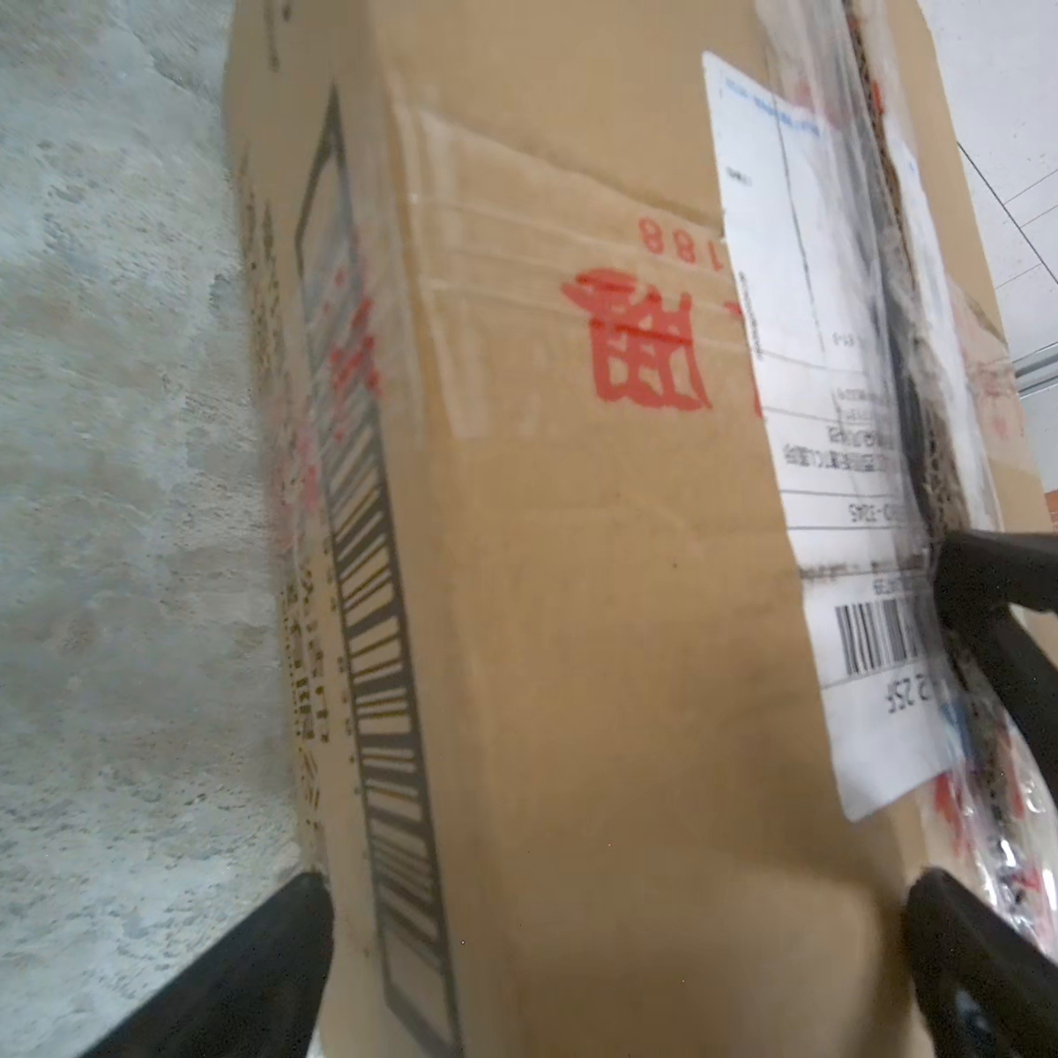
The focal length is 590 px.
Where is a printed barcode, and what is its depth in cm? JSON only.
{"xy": [875, 626], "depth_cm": 9.7}
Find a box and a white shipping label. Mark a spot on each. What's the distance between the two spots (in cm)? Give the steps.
Box: pixel (611, 879), depth ~ 6.2 cm
White shipping label: pixel (805, 277), depth ~ 10.2 cm
Difference across the image ~ 8.4 cm
Depth difference = 10.2 - 6.2 = 4.0 cm
Distance = sqrt(difference across the image**2 + depth difference**2) = sqrt(8.4**2 + 4.0**2) = 9.3 cm
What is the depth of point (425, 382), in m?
0.061
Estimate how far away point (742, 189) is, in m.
0.097
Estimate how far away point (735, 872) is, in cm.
7.2
